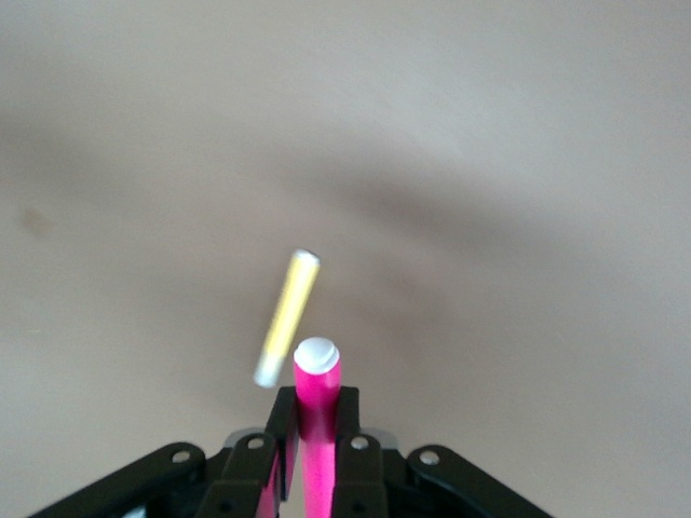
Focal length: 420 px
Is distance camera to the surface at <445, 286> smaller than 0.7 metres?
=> yes
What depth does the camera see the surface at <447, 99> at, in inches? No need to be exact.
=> About 12 inches from the camera.
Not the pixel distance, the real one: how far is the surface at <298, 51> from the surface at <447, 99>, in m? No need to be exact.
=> Somewhere around 0.12 metres.
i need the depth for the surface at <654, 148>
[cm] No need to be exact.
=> It's about 29 centimetres away.
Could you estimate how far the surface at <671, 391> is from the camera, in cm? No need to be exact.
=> Its depth is about 33 centimetres.
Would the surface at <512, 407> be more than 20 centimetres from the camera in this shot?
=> yes
